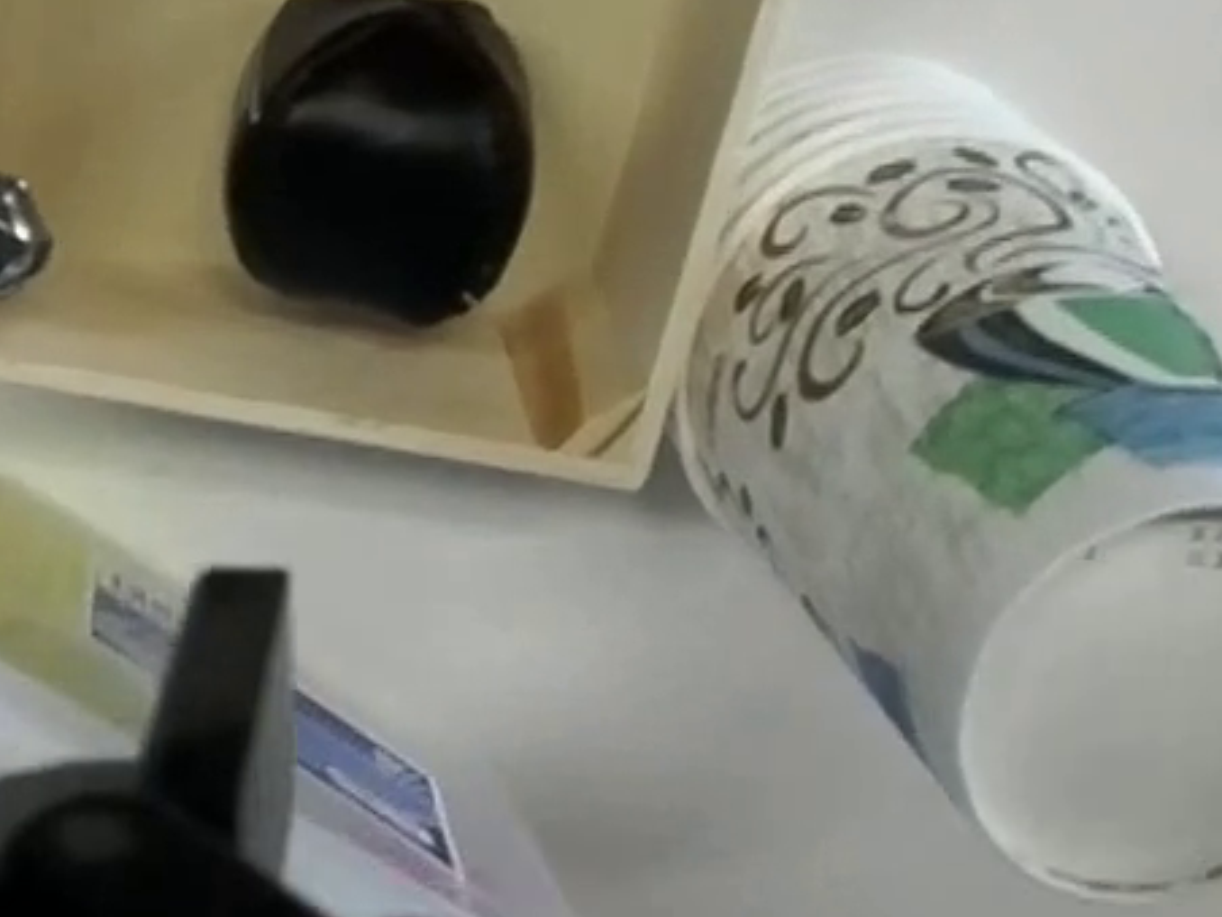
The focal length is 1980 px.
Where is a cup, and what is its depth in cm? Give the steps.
Location: (1023, 493)
Opposite edges: (826, 634), (1196, 322)
Span in the image = √((1196 - 826)² + (634 - 322)²) = 484 px
Actual span ≈ 6.6 cm
Depth = focal length × actual span / span in the image = 1980 × 6.6 / 484 = 27.0 cm
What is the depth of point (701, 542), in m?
0.423
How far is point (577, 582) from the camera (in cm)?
42.5
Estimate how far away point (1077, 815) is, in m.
0.253
